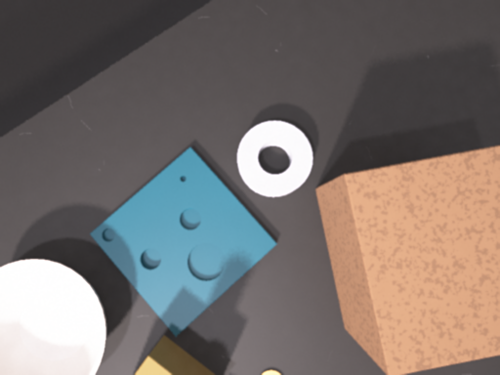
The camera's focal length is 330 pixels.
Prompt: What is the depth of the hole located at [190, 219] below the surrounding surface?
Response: roughly 0.5cm

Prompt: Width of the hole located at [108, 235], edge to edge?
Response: roughly 1.2cm

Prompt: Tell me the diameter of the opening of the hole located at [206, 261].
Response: roughly 3.4cm

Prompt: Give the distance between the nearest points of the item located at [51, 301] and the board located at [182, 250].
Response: roughly 2.7cm

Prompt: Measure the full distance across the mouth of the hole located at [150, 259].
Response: roughly 1.9cm

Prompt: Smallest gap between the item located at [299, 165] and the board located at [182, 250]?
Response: roughly 1.7cm

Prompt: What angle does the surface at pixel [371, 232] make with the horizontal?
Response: roughly 0 degrees

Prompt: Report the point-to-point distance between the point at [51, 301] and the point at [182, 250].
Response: roughly 12.8cm

